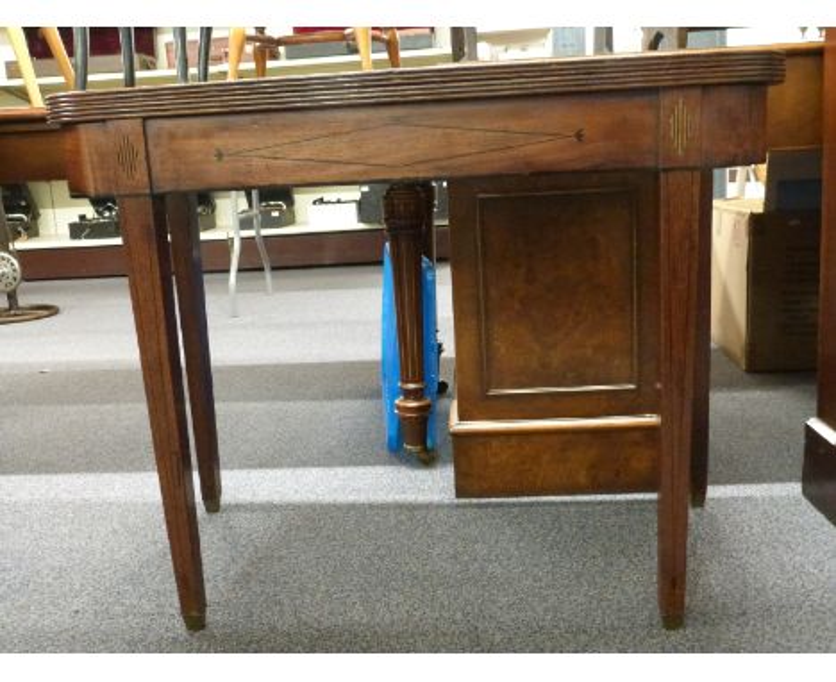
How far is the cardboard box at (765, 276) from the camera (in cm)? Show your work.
Endpoints: (750, 201), (745, 372)
Physical span ≈ 39.0 cm
Span in pixels = √((750 − 745)² + (372 − 201)²) = 171 px
Focal length ≈ 810 px
Depth = focal length × physical span ÷ span in pixels = 810 × 39.0 ÷ 171 = 184.7 cm
